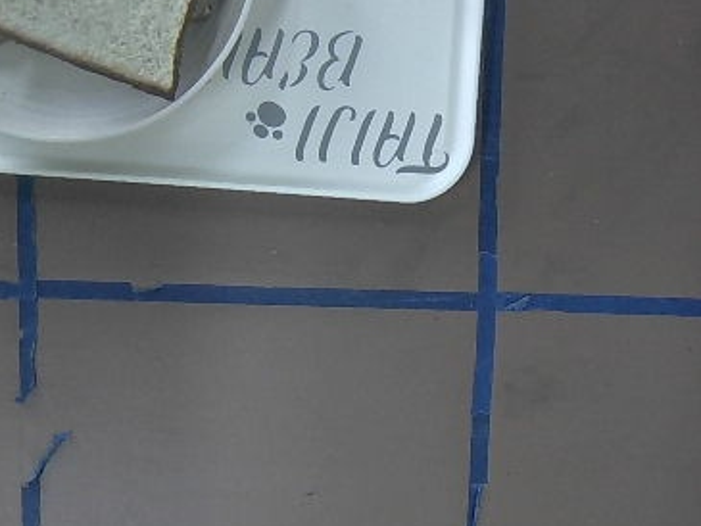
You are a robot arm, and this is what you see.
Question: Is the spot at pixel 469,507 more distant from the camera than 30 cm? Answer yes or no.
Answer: yes

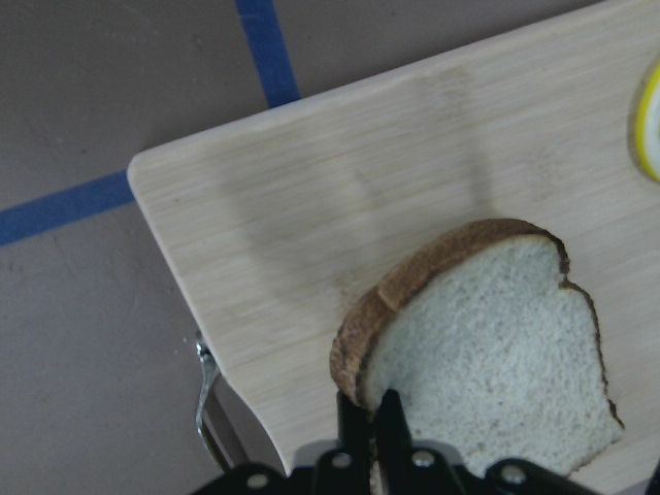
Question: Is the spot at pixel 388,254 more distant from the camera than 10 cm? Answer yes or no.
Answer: yes

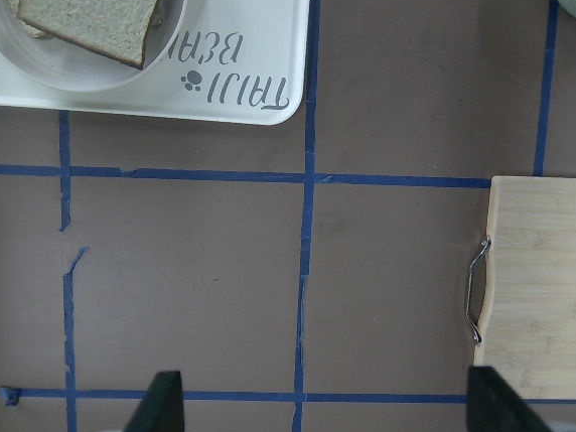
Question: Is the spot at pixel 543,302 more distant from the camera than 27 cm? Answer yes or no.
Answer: yes

